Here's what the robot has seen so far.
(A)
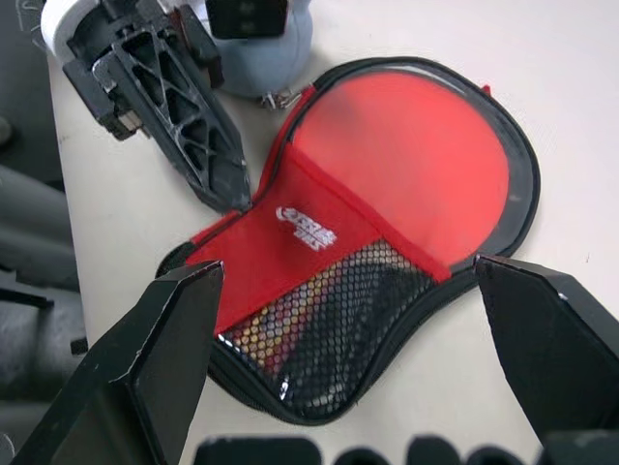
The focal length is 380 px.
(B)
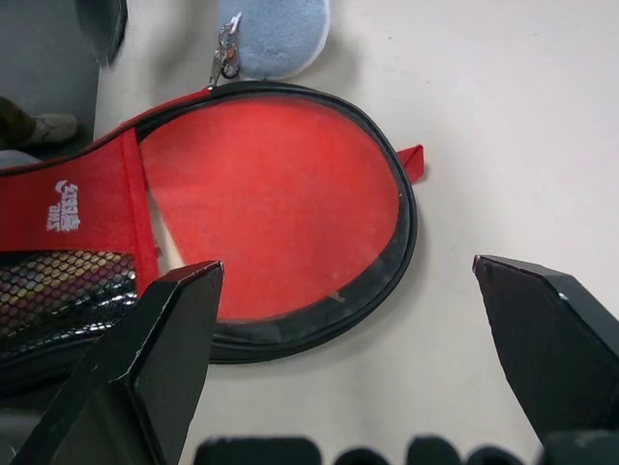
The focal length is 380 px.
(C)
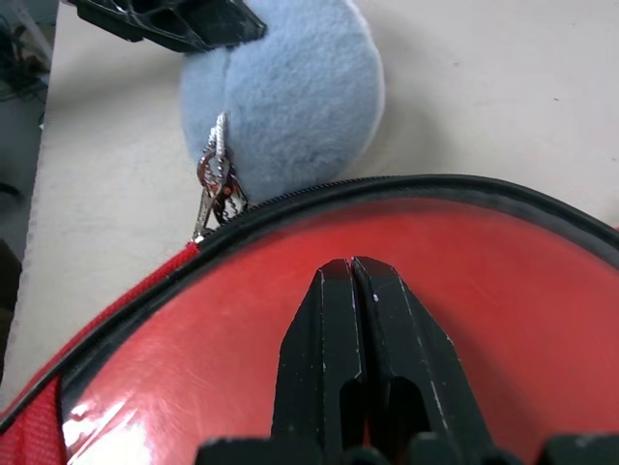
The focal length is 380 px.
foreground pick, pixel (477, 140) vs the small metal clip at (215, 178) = The small metal clip at (215, 178).
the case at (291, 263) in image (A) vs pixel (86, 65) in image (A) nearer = Pixel (86, 65) in image (A).
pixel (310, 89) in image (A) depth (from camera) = 274 millimetres.
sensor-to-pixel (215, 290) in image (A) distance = 96 millimetres.
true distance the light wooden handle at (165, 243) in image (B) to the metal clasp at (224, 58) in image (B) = 135 millimetres.
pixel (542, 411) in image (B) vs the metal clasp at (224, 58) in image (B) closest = Pixel (542, 411) in image (B).
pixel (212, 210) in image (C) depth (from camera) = 127 millimetres.
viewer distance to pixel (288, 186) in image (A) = 241 millimetres.
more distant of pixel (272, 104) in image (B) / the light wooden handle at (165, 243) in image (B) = Pixel (272, 104) in image (B).
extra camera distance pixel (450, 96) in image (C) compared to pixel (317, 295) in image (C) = 99 millimetres.
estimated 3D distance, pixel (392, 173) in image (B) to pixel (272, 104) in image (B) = 91 millimetres.
